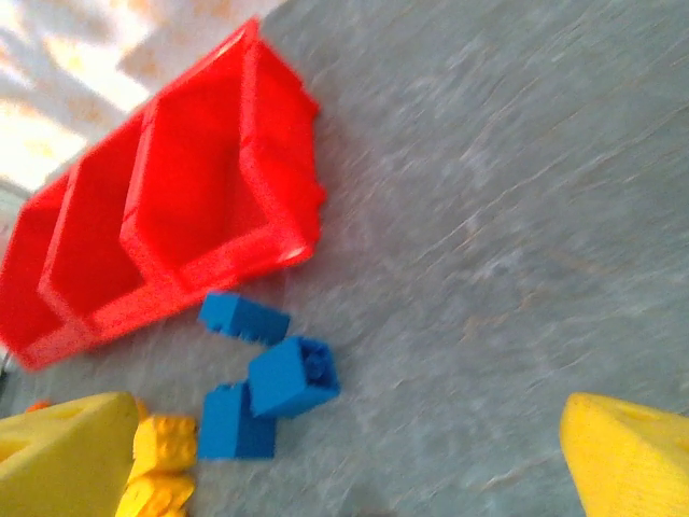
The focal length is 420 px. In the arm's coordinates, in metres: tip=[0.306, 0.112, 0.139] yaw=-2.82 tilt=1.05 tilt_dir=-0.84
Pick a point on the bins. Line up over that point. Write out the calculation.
Bins: pixel (162, 205)
Where the gripper would land: (512, 437)
Gap right in the image ≈ -0.206 m
Gap up in the image ≈ 0.163 m
Image right, in the arm's axes = (cos(yaw), sin(yaw)) = (cos(-2.82), sin(-2.82)) = (-0.949, -0.316)
Image up, in the arm's axes = (-sin(yaw), cos(yaw)) = (0.316, -0.949)
Move = gap right × image right + gap up × image up = -0.206 × (-0.949, -0.316) + 0.163 × (0.316, -0.949) = (0.247, -0.090) m
Goal = tip + move = (0.306, 0.112) + (0.247, -0.090) = (0.553, 0.022) m
Length of the move = √(0.247² + (-0.090)²) = 0.263 m
Lined up already (within 0.02 m)? 0.263 ≥ 0.02, so no
